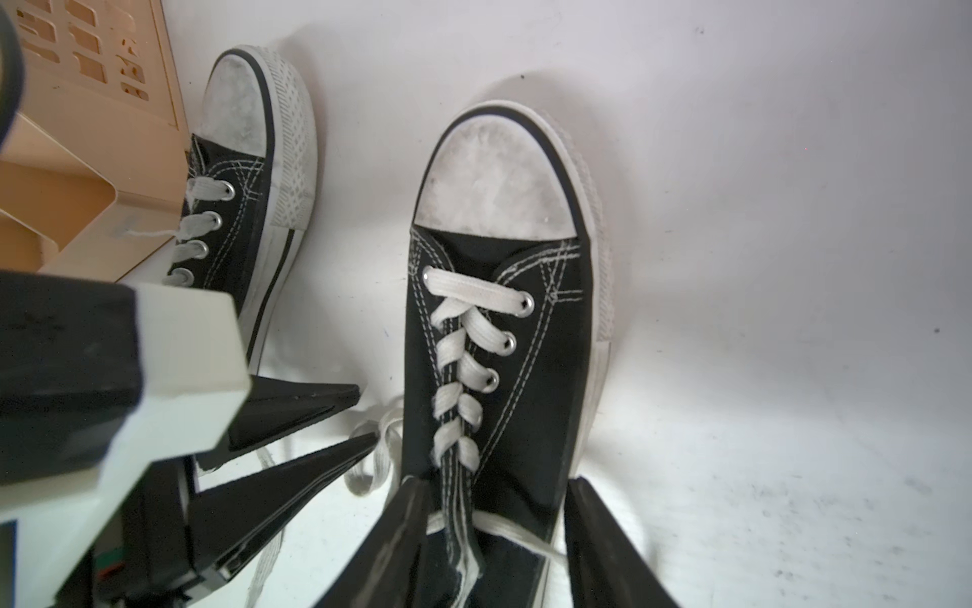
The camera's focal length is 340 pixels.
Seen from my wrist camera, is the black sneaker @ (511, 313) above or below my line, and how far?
0.030 m up.

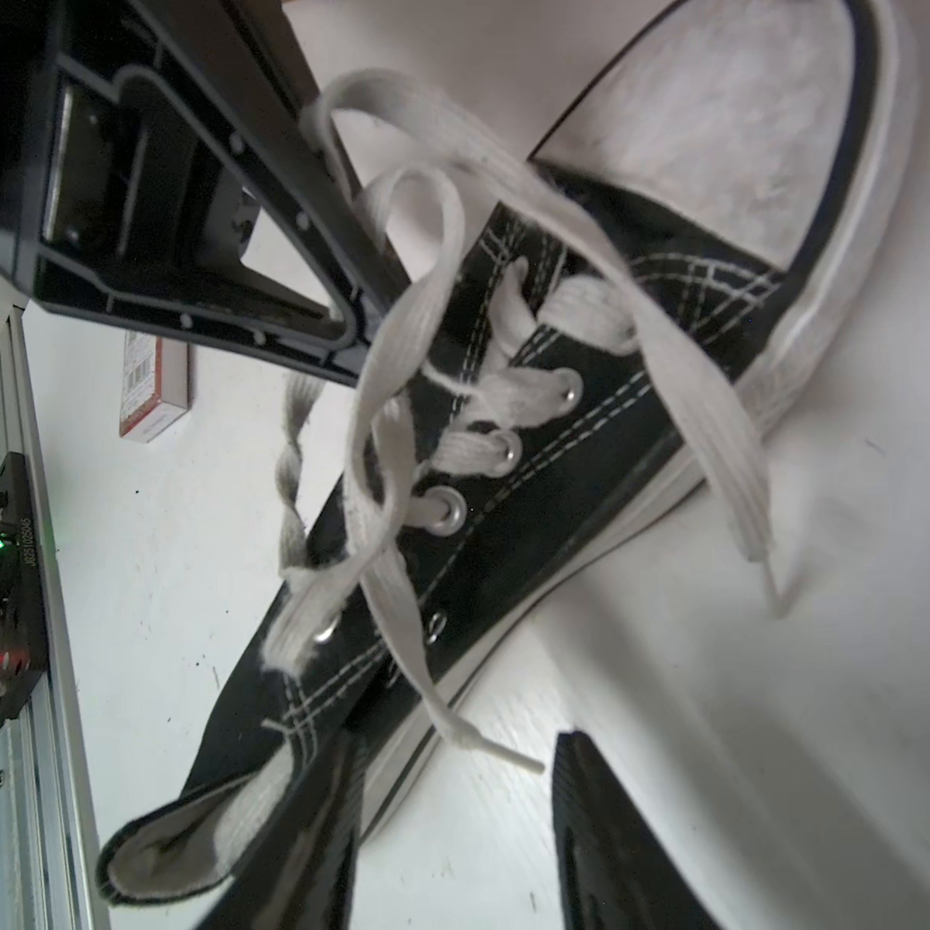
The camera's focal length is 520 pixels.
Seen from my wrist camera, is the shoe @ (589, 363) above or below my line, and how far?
0.059 m up.

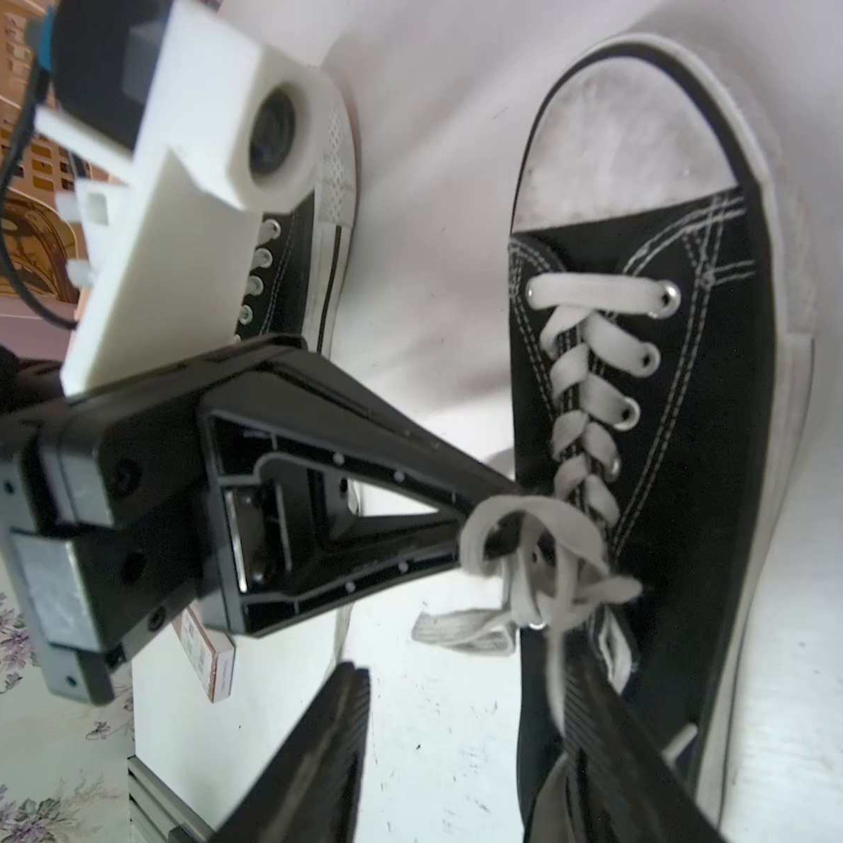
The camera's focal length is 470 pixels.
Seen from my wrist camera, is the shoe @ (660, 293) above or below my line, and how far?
0.058 m up.

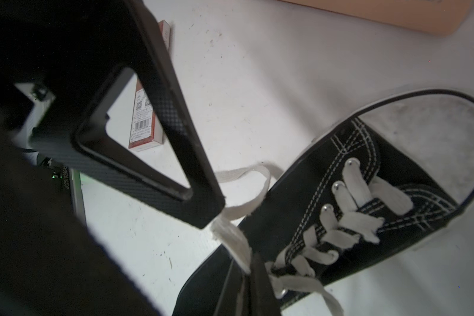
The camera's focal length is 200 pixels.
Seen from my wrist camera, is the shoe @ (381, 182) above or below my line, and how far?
0.020 m up.

